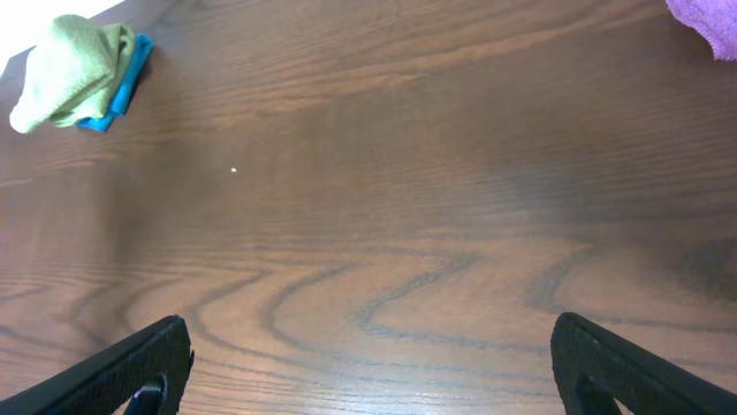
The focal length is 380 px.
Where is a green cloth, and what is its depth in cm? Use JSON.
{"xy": [81, 55], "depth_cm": 52.1}
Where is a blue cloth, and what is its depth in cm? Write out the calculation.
Location: (98, 125)
Edges: (94, 128), (152, 42)
Size in pixels = √((152 - 94)² + (128 - 42)²) = 104 px
True size ≈ 16.0 cm
Depth = focal length × true size / size in pixels = 380 × 16.0 / 104 = 58.5 cm
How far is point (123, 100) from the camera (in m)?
0.553
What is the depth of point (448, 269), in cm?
29.6
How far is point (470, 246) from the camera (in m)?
0.295
